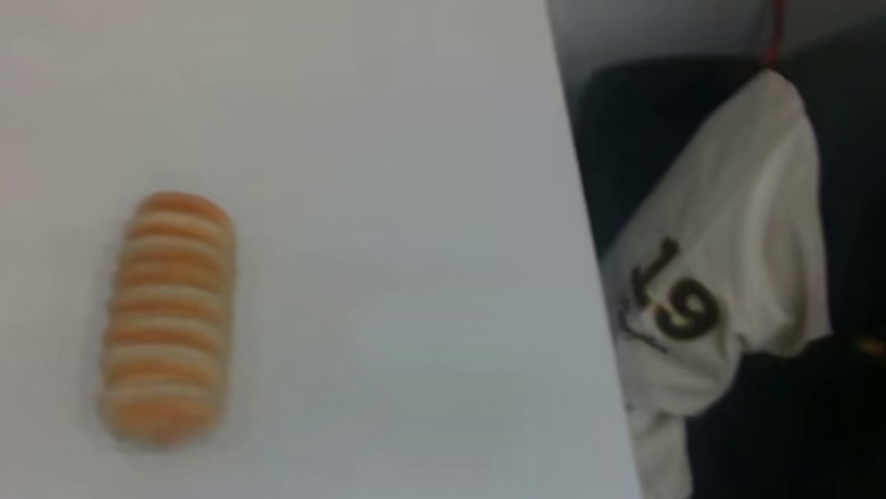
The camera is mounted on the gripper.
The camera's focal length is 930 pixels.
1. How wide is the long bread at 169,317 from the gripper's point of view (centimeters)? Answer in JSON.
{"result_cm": 6.3}
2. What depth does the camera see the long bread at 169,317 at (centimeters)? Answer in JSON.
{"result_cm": 47.0}
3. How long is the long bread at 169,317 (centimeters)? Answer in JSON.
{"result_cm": 14.1}
